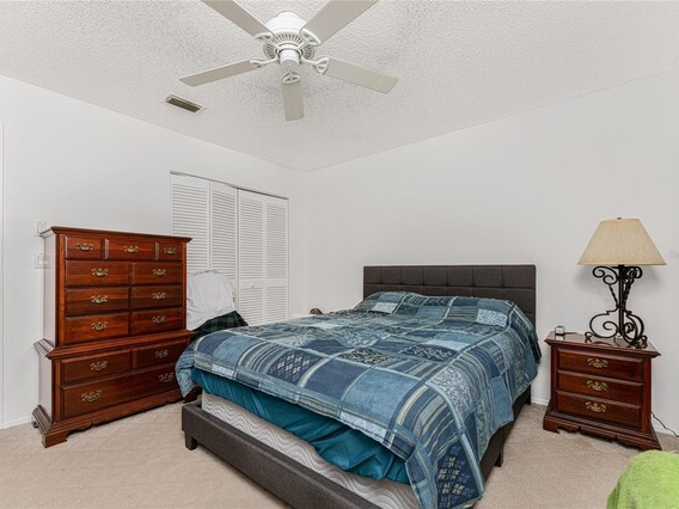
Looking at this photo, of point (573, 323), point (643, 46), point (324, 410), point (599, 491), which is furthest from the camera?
point (573, 323)

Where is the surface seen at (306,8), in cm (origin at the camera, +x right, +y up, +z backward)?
(-19, 139, -193)

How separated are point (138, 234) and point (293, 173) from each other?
8.86 feet

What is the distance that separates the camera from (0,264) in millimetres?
2563

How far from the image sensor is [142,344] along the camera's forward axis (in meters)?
2.79

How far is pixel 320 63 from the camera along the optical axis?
6.33ft

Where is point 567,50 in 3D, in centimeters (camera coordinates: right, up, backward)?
(155, 139, -238)

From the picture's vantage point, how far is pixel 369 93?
296 cm

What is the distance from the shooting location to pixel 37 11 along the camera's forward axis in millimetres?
1940

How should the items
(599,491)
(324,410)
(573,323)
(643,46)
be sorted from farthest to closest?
(573,323) > (643,46) > (599,491) > (324,410)

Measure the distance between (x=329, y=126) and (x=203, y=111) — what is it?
1.24 m

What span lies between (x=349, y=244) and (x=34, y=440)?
3574mm

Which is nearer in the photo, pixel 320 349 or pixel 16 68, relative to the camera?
pixel 320 349

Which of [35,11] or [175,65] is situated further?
[175,65]

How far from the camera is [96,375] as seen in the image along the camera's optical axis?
2.55 meters

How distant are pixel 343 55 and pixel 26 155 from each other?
2.65 metres

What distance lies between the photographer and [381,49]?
2311 mm

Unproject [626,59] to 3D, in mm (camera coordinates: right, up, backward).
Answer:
(2046, 1395, -2505)

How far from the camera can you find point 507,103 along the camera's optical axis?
10.3 feet

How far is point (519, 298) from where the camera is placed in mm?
3201

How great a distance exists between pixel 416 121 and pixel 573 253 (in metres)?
1.89

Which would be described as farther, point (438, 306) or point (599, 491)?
point (438, 306)

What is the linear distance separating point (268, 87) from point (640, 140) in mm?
3019
